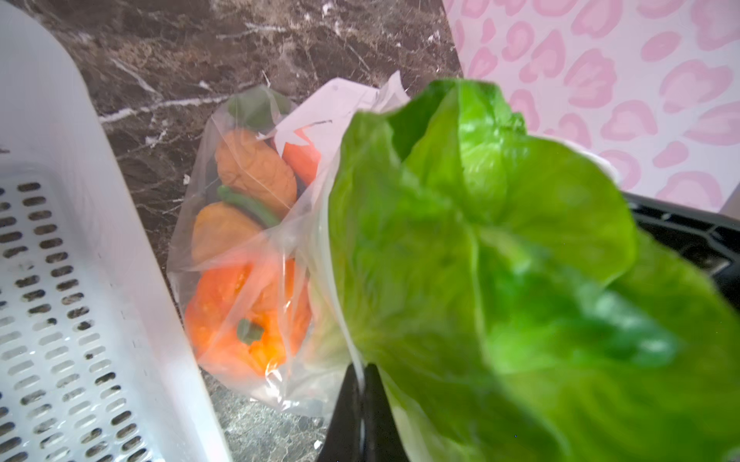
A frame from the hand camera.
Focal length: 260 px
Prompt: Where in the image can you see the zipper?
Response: The camera can't see the zipper from here.

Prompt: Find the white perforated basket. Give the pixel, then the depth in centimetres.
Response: [60, 119], 12.0 cm

